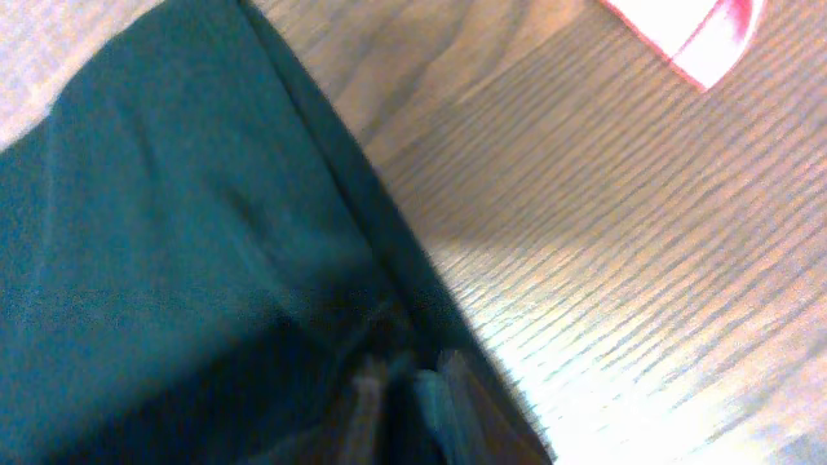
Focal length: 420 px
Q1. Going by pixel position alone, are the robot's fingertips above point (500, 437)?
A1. Yes

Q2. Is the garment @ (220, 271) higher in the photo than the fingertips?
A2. Yes

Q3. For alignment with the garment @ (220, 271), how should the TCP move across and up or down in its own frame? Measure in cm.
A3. left 8.4 / down 2.2

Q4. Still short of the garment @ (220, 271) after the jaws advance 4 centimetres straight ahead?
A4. Yes

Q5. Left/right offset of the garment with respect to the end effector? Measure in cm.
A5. left 8.4

